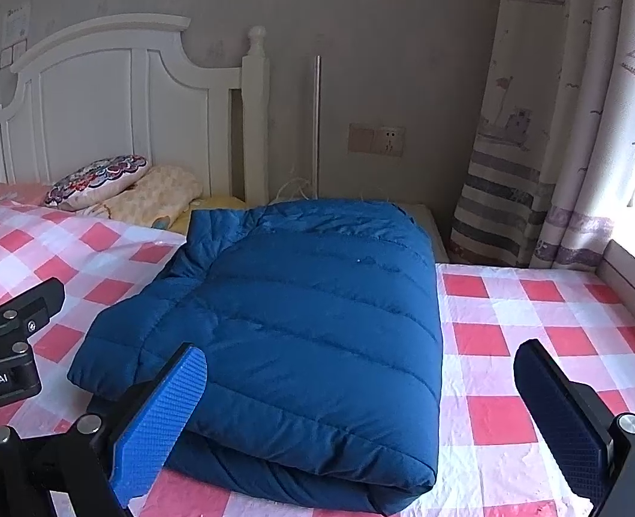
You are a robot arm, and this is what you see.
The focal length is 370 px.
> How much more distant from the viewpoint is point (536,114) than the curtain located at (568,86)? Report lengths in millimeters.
approximately 189 millimeters
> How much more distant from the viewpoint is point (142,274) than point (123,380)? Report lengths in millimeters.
approximately 291 millimeters
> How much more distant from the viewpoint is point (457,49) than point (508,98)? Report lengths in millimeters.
approximately 221 millimeters
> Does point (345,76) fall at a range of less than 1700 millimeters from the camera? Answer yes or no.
yes
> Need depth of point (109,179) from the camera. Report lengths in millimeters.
approximately 954 millimeters
